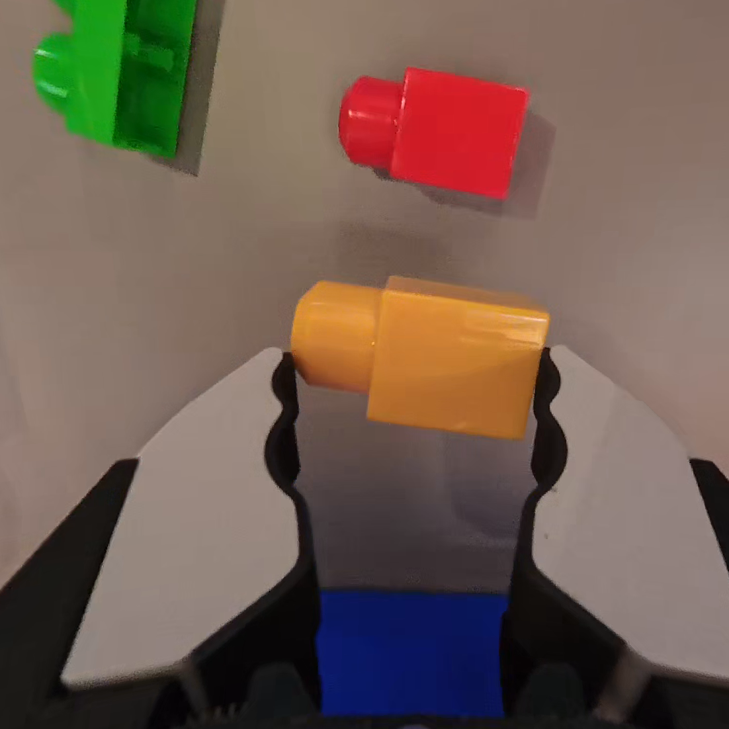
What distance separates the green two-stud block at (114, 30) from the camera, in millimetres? 180 millimetres
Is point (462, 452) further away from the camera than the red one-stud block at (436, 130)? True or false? True
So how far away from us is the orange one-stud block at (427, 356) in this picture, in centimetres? 12.1 centimetres
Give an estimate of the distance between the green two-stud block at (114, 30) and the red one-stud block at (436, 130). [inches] 4.1 inches
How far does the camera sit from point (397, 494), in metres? 0.238 metres
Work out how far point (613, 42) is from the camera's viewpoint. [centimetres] 17.4 centimetres
